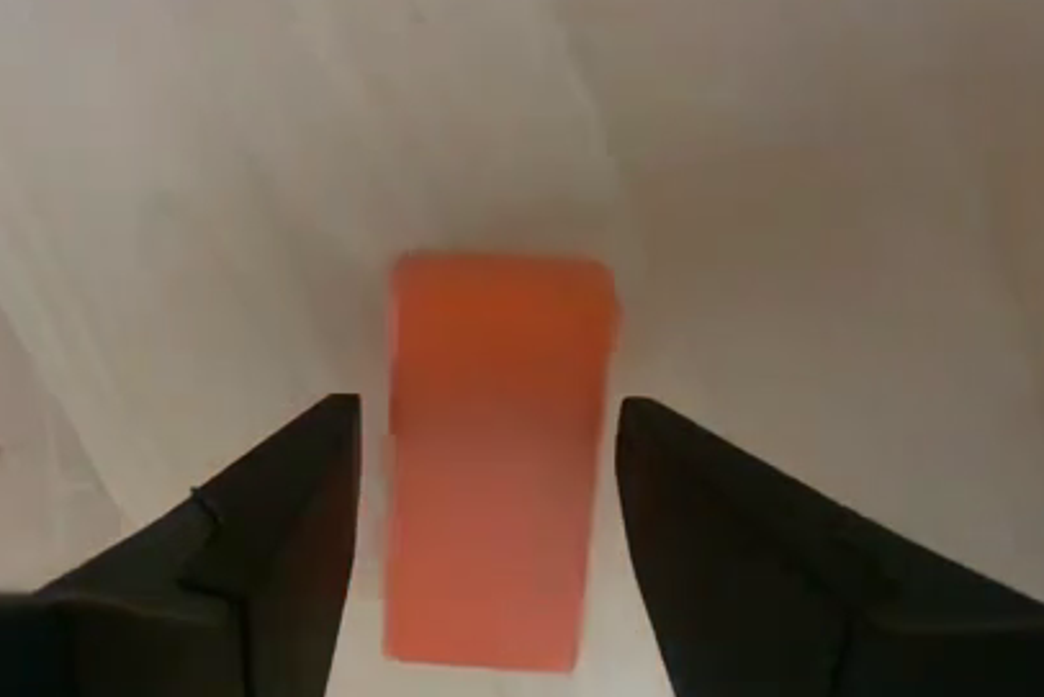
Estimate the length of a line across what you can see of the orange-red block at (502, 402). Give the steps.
Actual span ≈ 6.4 cm
Endpoints: (497, 666), (506, 255)
Span in the image = sqrt((506 - 497)^2 + (666 - 255)^2) = 411 px
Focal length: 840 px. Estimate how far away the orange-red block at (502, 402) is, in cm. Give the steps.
Distance = focal length * actual span / span in the image = 840 * 6.4 / 411 = 13.1 cm
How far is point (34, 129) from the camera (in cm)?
12.7
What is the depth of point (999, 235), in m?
0.121
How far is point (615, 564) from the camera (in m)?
0.139
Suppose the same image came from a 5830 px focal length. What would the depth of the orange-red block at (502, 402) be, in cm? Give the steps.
Distance = focal length * actual span / span in the image = 5830 * 6.4 / 411 = 90.8 cm
